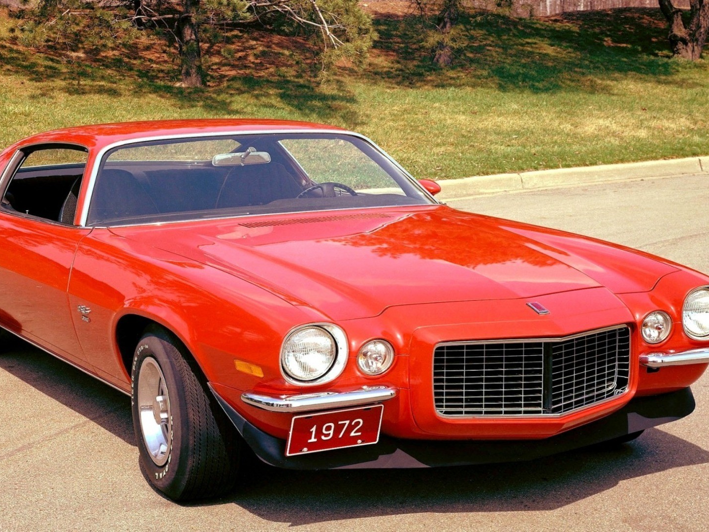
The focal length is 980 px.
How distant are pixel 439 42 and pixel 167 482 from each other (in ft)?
69.8

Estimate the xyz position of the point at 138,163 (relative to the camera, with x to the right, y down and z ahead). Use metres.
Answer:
(-1.15, -0.55, 5.20)

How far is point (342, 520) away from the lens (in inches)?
144

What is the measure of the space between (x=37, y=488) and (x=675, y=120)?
1814cm

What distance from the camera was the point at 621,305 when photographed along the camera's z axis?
12.6 ft

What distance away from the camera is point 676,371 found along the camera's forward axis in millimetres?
3976

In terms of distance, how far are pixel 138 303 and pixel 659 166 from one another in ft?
41.3

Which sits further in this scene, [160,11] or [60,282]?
[160,11]

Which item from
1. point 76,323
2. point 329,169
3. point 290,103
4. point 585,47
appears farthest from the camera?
point 585,47

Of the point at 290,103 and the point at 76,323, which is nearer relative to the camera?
the point at 76,323

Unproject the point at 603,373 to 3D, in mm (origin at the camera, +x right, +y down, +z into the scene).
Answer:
(959, 415, 3805)

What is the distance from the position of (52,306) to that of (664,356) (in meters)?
2.74

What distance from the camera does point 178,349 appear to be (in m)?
3.73

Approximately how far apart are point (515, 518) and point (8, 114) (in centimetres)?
1423

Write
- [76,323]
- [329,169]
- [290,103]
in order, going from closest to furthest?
[76,323] < [329,169] < [290,103]

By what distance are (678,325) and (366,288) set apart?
4.36ft

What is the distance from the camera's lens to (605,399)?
381cm

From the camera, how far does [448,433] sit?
3520mm

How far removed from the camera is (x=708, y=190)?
13.2 metres

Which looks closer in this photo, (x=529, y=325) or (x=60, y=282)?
(x=529, y=325)

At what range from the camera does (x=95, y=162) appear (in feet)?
15.9

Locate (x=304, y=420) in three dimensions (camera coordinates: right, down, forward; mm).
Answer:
(-172, 525, 3337)

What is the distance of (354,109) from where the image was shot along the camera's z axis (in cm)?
1936
